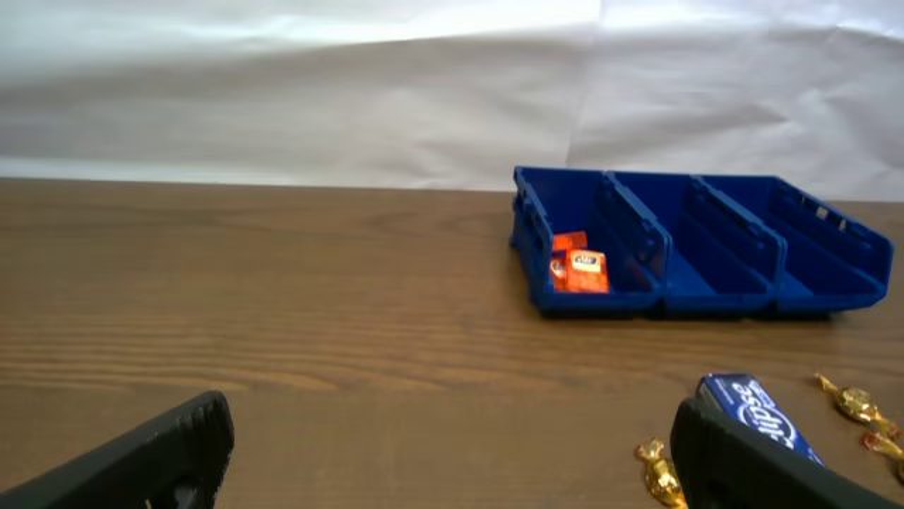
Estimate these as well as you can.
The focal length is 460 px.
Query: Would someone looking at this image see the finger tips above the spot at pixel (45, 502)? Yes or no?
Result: Yes.
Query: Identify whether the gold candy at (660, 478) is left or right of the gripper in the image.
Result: The gold candy at (660, 478)? right.
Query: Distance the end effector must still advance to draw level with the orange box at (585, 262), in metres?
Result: Approx. 0.305 metres.
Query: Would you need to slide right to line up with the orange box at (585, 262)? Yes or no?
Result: Yes.
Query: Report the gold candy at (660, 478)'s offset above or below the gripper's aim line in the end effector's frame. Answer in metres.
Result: The gripper should go 0.163 metres down.
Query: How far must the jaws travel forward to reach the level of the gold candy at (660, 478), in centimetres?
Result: Looks like 11.9 centimetres.
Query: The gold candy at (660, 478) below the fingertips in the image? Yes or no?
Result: Yes.
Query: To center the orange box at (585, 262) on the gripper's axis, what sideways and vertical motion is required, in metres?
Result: Go 0.110 metres right and 0.117 metres down.
